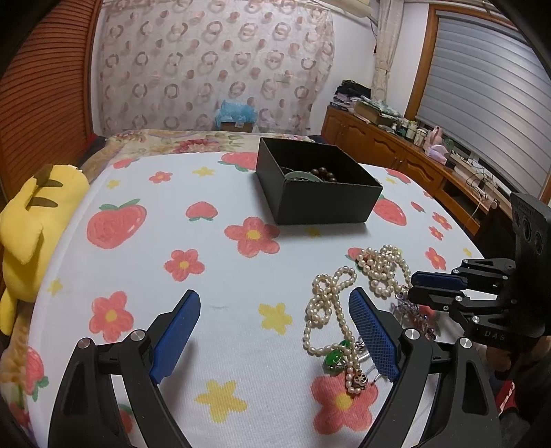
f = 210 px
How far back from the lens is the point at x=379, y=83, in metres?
Looks like 1.541 metres.
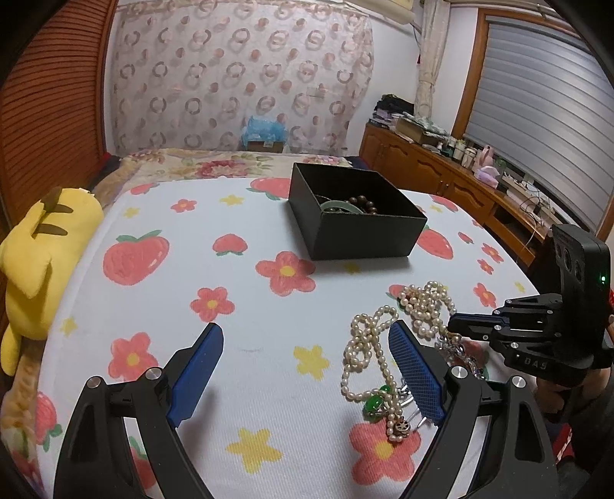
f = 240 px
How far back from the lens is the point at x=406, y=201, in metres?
Looks like 0.266 metres.
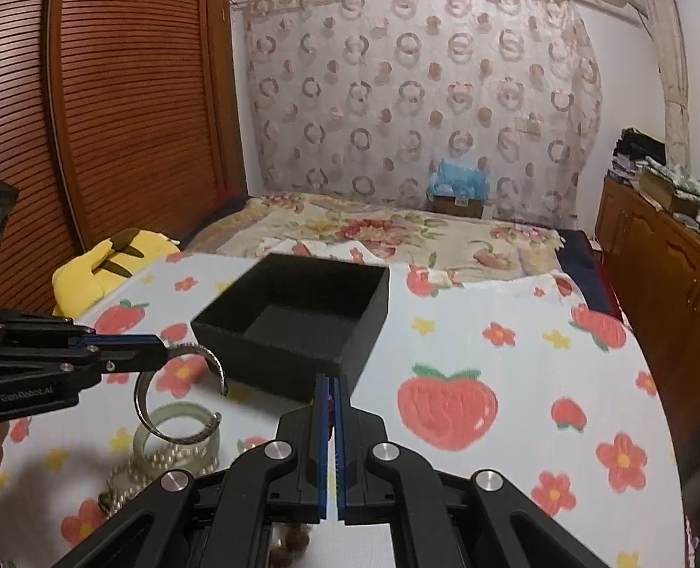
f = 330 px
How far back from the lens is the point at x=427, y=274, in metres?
Looks like 0.765 metres.
